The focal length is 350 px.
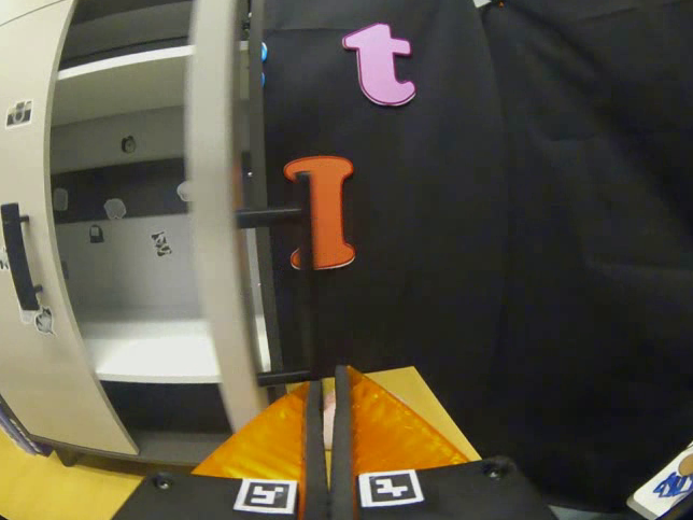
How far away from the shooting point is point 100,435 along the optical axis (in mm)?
114

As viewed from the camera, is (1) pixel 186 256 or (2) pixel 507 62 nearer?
(1) pixel 186 256

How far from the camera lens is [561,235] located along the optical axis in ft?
0.83

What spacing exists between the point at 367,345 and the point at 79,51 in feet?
1.06

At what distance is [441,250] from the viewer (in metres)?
0.29

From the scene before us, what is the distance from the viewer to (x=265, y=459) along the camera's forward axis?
7.6 centimetres

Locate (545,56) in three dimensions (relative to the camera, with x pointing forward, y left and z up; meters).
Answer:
(0.216, -0.184, 0.199)

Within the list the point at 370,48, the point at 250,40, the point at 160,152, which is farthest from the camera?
the point at 370,48

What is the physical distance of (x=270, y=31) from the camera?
20.2 cm

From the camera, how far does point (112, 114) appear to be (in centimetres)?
14.2

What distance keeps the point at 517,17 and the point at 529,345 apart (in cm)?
36.2

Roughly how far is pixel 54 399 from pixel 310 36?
31.4 cm

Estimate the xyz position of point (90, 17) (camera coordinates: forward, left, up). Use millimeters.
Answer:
(80, 110, 119)

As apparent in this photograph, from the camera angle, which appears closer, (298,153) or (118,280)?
(118,280)

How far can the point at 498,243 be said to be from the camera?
0.30 metres

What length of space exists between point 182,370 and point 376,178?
0.20 m

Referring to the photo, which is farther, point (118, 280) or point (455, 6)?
point (455, 6)

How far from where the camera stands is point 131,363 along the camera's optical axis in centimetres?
11.9

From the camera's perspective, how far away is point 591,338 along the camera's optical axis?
0.23 m

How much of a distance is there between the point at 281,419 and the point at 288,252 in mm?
161

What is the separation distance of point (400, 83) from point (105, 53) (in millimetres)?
220

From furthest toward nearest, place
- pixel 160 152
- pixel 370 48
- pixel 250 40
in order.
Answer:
pixel 370 48, pixel 160 152, pixel 250 40

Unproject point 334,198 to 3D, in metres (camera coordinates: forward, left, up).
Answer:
(0.249, 0.009, 0.051)
